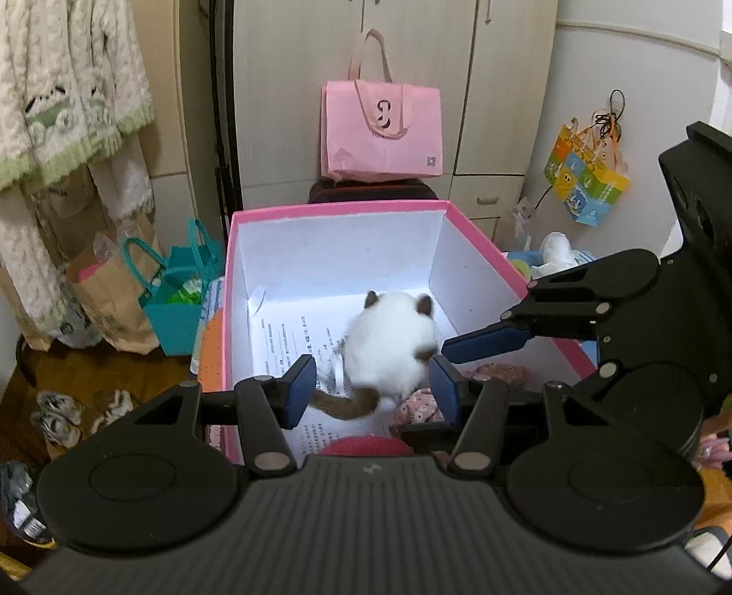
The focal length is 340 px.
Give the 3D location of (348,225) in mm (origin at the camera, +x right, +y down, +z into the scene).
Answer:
(-19, -51, 304)

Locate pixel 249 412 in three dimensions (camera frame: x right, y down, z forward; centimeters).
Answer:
(-3.2, 3.4, 8.1)

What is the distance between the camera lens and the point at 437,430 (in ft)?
0.478

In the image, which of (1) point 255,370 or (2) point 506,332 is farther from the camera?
(1) point 255,370

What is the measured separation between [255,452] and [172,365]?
1.125 m

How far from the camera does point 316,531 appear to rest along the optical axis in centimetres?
3.9

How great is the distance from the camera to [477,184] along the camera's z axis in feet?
3.782

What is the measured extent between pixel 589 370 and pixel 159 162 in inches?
44.79

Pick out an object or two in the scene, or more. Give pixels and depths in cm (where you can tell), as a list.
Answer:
- white plush cat [389,343]: 22.3 cm
- teal bag [176,298]
- pink box [339,212]: 29.4 cm
- pink tote bag [382,133]: 81.3 cm

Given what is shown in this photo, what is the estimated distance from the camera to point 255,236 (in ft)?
0.935

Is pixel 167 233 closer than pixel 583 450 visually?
No

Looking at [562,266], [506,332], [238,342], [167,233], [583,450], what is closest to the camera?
[583,450]

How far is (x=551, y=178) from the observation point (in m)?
0.945

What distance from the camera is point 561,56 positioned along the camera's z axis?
875 mm

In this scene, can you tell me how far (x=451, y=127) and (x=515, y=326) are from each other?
0.972 m

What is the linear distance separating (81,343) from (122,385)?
0.643 ft

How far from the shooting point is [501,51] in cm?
84.4

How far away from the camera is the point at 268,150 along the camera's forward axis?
865 mm
